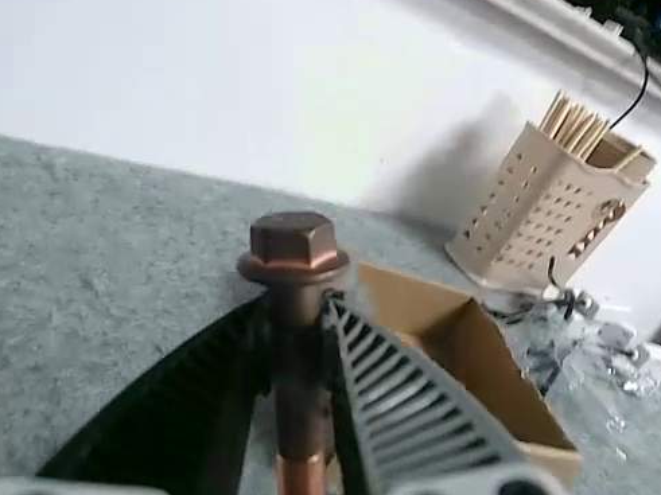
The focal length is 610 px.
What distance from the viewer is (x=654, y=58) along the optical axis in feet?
2.331

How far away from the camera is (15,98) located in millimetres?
415

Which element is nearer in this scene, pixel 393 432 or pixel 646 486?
pixel 393 432

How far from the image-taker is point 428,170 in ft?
2.162

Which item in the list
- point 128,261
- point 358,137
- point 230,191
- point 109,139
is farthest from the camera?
point 358,137

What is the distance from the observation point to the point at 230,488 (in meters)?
0.093

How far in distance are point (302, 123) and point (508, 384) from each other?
28.1 cm

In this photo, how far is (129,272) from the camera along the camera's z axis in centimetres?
36.7

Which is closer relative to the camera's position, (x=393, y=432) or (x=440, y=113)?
(x=393, y=432)

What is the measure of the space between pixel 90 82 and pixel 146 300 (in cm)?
18.3

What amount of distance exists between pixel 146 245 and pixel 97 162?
103mm

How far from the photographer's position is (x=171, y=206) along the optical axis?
0.456m

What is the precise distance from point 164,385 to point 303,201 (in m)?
0.490

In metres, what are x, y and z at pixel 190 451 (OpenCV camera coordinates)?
(-0.020, 0.029, 0.086)

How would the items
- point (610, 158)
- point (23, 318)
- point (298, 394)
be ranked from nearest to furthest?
point (298, 394) < point (23, 318) < point (610, 158)

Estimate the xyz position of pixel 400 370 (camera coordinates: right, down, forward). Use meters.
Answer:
(0.011, 0.019, 0.095)

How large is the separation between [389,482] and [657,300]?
3.874 ft

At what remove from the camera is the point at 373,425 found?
0.280 feet

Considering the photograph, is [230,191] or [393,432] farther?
[230,191]

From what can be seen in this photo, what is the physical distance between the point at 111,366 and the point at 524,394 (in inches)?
10.06

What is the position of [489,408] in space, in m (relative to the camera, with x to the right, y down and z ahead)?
(0.107, 0.108, 0.419)

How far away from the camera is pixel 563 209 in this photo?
0.614 metres

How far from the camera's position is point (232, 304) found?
0.389 meters
